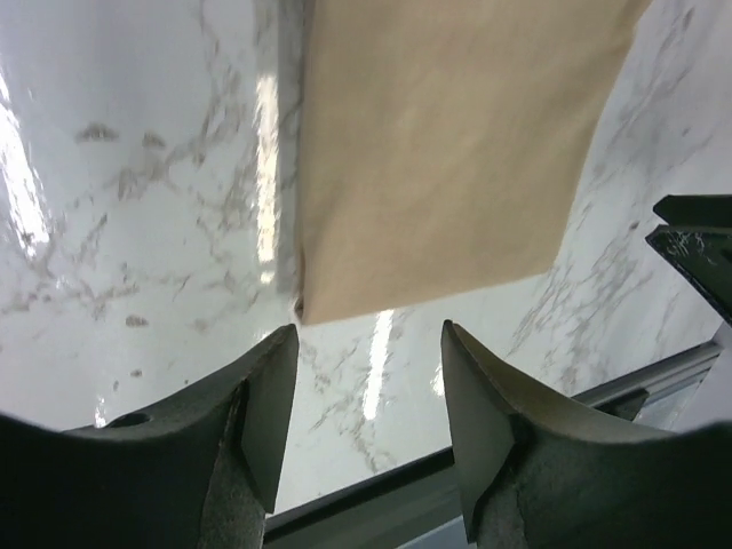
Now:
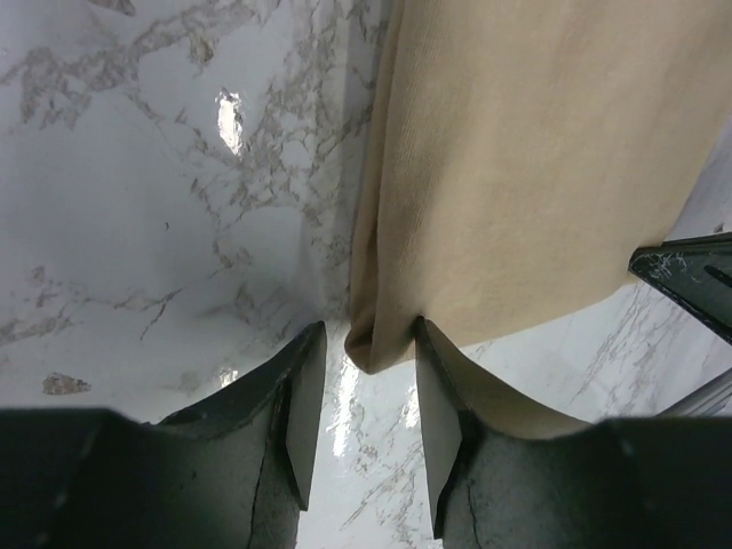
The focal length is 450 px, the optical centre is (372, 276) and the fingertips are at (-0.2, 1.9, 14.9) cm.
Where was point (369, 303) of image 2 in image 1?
[307, 283]
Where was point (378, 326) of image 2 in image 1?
[306, 298]
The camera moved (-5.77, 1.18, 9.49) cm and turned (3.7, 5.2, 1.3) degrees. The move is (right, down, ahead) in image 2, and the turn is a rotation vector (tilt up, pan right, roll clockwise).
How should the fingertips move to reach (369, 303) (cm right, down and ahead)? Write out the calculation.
Same point in image 1: (307, 283)
Lens distortion: small
Corrected for the turn = (307, 283) rotated by (-3.7, -5.2, -1.3) degrees = (265, 315)
Shift in x = 265 - 369 = -104 px
Pixels from centre = 265 - 372 = -107 px
Depth = (focal length * move right - pixels from centre * move ahead) / shift = (450 * (-5.77) - (-107) * 9.49) / (-104) = (-2596.5 - (-1015.43)) / (-104) = -1581.07 / (-104) = 15.2 cm
Right of the camera = (x - centre x) * depth / focal length = (369 - 372) * 15.2 / 450 = -0.1 cm
Down from the camera = (y - centre y) * depth / focal length = (303 - 276) * 15.2 / 450 = 0.9 cm
Offset = (right, down, depth) - fingertips = (-0.1, 0.9, 15.2) - (-0.2, 1.9, 14.9) = (0.1, -1.0, 0.3) cm
Between the fingers? maybe
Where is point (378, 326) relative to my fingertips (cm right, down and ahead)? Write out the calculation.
Same point in image 1: (306, 298)
Lens distortion: small
Corrected for the turn = (306, 298) rotated by (-3.7, -5.2, -1.3) degrees = (264, 330)
Shift in x = 264 - 378 = -114 px
Pixels from centre = 264 - 372 = -108 px
Depth = (focal length * move right - pixels from centre * move ahead) / shift = (450 * (-5.77) - (-108) * 9.49) / (-114) = (-2596.5 - (-1024.92)) / (-114) = -1571.58 / (-114) = 13.8 cm
Right of the camera = (x - centre x) * depth / focal length = (378 - 372) * 13.8 / 450 = 0.2 cm
Down from the camera = (y - centre y) * depth / focal length = (326 - 276) * 13.8 / 450 = 1.5 cm
Offset = (right, down, depth) - fingertips = (0.2, 1.5, 13.8) - (-0.2, 1.9, 14.9) = (0.4, -0.4, -1.1) cm
Between the fingers? yes
